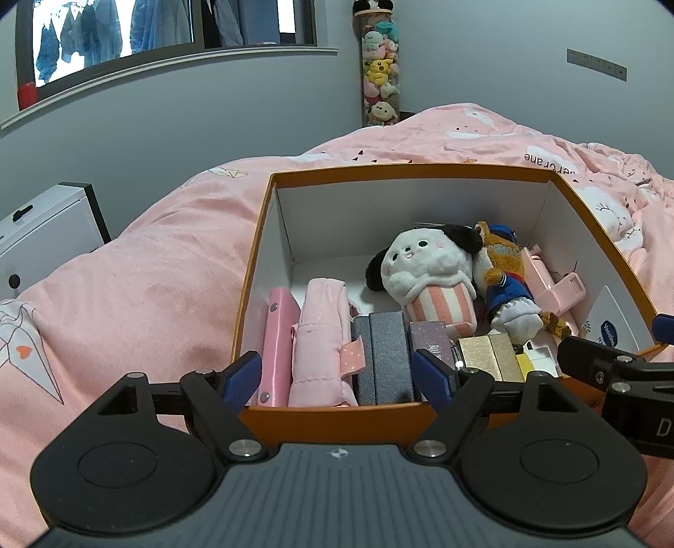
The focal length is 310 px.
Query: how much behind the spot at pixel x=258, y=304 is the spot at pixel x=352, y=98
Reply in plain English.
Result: With the spot at pixel x=258, y=304 set to zero depth, the spot at pixel x=352, y=98 sits at 1.811 metres.
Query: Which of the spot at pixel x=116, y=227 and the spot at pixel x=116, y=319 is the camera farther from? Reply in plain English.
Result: Of the spot at pixel x=116, y=227 and the spot at pixel x=116, y=319, the one sitting further away is the spot at pixel x=116, y=227.
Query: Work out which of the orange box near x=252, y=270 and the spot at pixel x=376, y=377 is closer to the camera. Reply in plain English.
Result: Of the spot at pixel x=376, y=377 and the orange box near x=252, y=270, the one nearer the lens is the spot at pixel x=376, y=377.
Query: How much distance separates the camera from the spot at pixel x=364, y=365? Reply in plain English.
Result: From the look of it, the spot at pixel x=364, y=365 is 0.162 metres from the camera.
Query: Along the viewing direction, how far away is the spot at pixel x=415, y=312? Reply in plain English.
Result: The spot at pixel x=415, y=312 is at a depth of 0.252 metres.
